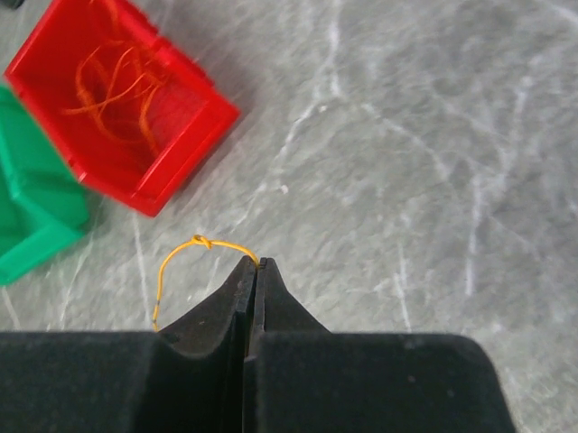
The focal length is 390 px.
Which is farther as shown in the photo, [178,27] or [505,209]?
[178,27]

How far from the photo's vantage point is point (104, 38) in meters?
0.350

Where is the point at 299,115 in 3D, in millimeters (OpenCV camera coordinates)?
(8, -84, 323)

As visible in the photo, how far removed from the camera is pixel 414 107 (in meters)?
0.294

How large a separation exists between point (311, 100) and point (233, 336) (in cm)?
27.4

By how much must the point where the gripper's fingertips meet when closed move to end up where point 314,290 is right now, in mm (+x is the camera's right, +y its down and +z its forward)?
(32, 40, 161)

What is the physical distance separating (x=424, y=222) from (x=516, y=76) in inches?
4.62

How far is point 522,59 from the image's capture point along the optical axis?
0.893 ft

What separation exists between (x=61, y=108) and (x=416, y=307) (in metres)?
0.338

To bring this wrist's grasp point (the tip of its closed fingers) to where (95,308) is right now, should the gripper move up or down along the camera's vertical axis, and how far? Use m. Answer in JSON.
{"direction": "down", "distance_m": 0.075}

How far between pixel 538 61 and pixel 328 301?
0.731ft

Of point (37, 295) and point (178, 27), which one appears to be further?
point (37, 295)

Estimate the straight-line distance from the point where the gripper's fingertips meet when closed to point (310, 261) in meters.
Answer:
0.167

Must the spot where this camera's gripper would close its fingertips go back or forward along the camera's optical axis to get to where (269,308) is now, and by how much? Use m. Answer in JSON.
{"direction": "back", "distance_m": 0.059}

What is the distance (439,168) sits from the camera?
285 millimetres

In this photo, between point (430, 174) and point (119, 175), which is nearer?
point (430, 174)

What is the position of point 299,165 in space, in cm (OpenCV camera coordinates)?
(0.8, -4.2, 32.0)

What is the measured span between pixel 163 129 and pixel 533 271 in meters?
0.310

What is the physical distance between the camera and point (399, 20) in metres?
0.301

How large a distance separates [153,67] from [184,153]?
0.290 ft

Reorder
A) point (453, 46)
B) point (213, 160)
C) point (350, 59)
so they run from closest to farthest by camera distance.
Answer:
point (453, 46) → point (350, 59) → point (213, 160)

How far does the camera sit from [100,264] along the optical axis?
1.258ft

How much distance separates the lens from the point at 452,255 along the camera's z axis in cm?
27.9

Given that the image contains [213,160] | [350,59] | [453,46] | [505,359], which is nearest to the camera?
[505,359]

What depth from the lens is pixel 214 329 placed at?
78mm

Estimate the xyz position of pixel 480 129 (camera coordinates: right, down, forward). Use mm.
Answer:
(133, -61, 278)

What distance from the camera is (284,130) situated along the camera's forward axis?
0.327m
